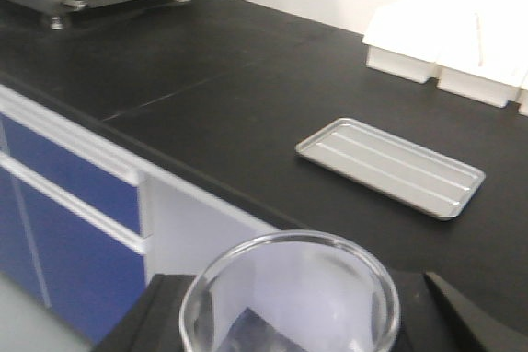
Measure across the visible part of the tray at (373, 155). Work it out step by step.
Physical size ≈ 23.8 cm
Opposite edges: (318, 130), (469, 199)
Size in pixels = sqrt((469 - 318)^2 + (199 - 130)^2) = 166 px
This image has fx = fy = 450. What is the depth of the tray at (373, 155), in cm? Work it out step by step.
Depth = focal length * physical size / size in pixels = 450 * 23.8 / 166 = 64.5 cm
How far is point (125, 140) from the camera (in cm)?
65.9
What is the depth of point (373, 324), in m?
0.108
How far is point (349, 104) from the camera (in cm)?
81.3
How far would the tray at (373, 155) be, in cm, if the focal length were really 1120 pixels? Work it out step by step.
Depth = focal length * physical size / size in pixels = 1120 * 23.8 / 166 = 160.6 cm
